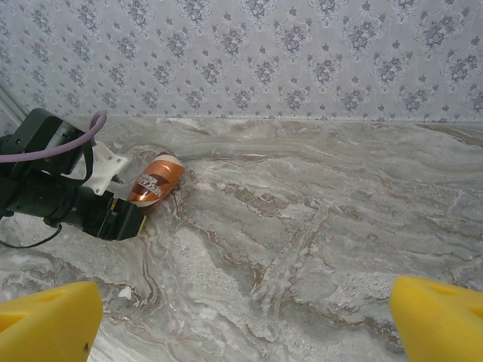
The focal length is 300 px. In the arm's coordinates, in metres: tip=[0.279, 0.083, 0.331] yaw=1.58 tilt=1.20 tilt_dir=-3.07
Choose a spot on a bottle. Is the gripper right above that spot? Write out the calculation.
Bottle: pixel (161, 175)
Going straight down, the gripper lands: below the picture
Error right in the picture ≈ -0.180 m
Error up in the picture ≈ 0.319 m
Picture right, in the arm's axes = (cos(yaw), sin(yaw)) = (cos(1.58), sin(1.58)) = (-0.009, 1.000)
Picture up, in the arm's axes = (-sin(yaw), cos(yaw)) = (-1.000, -0.009)
Move = error right * picture right + error up * picture up = -0.180 * (-0.009, 1.000) + 0.319 * (-1.000, -0.009) = (-0.317, -0.183) m
Goal = tip + move = (0.279, 0.083) + (-0.317, -0.183) = (-0.038, -0.100) m
Distance to move = sqrt((-0.317)^2 + (-0.183)^2) = 0.366 m
Lined up (within 0.02 m)? 0.366 >= 0.02, so no
